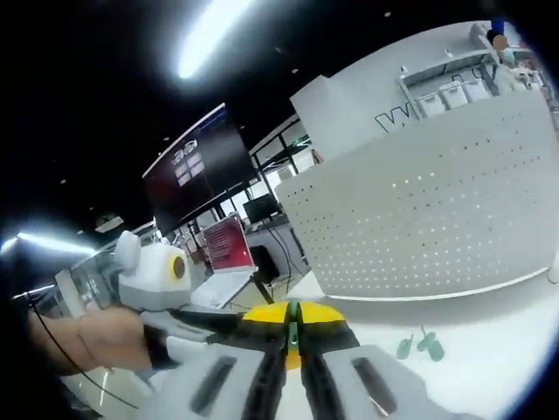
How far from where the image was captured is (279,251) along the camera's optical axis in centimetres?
273.3

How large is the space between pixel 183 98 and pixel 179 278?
2543 millimetres

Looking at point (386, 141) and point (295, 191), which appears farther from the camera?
point (295, 191)

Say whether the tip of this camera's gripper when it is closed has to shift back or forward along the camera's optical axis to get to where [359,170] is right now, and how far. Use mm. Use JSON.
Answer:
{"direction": "forward", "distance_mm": 201}

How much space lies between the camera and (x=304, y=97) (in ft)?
8.641

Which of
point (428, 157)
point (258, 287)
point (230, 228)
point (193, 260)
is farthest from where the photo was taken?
point (193, 260)

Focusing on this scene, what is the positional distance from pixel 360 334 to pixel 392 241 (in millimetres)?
224

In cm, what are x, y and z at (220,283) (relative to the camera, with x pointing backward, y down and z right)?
(-75.2, 30.7, -31.8)

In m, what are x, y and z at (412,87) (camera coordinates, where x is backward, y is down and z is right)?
(-1.577, -1.666, 1.587)

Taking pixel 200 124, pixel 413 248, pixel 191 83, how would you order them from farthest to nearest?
pixel 191 83 > pixel 200 124 > pixel 413 248

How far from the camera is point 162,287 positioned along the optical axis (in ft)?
0.405

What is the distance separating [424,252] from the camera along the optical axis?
0.295 meters

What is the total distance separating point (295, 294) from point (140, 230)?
6.121 metres

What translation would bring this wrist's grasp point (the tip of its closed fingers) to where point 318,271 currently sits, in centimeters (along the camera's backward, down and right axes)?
(-38.7, 10.9, 6.8)

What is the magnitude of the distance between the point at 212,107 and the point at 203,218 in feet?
10.189

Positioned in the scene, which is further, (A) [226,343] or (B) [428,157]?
(B) [428,157]

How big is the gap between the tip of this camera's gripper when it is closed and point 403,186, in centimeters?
26.7

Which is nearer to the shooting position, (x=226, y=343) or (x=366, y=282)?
(x=226, y=343)

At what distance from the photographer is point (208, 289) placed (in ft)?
2.395

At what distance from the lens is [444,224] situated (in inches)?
9.91

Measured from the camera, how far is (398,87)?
1.811 meters

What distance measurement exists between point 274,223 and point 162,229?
83.40 inches

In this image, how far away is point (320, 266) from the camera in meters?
0.501

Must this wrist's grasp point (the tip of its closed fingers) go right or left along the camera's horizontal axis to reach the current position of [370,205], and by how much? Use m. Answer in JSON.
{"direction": "right", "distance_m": 0.146}

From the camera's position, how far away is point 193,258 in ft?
14.165

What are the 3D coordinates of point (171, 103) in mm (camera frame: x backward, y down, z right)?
(-1673, -1420, -1524)

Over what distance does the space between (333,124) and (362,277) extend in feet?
8.889
